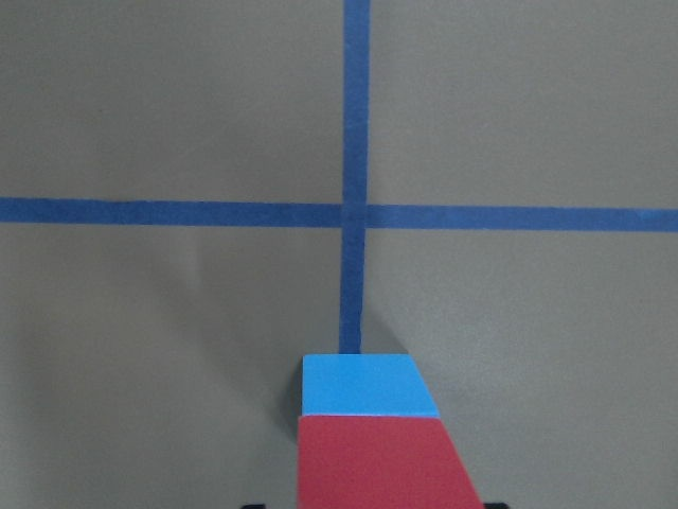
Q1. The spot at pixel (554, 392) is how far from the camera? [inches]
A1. 9.0 in

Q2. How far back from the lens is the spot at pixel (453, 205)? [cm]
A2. 20.6 cm

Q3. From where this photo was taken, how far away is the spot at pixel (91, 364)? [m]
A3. 0.212 m

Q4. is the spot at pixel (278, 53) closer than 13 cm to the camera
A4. no

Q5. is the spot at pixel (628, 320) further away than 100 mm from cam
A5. yes

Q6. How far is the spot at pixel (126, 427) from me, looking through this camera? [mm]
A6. 220 mm

